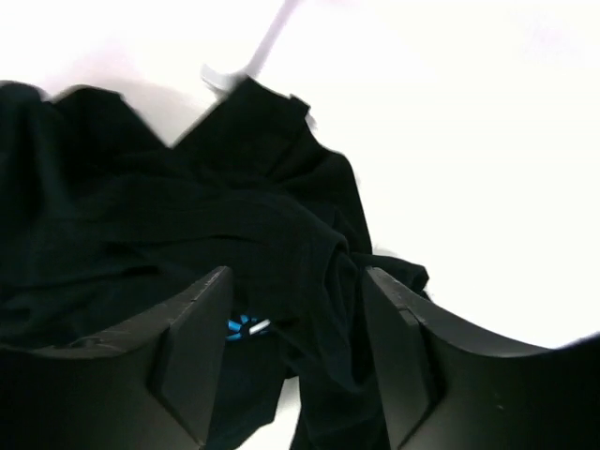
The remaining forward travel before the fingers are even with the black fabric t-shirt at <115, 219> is 6 cm.
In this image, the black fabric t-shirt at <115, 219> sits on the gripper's left.
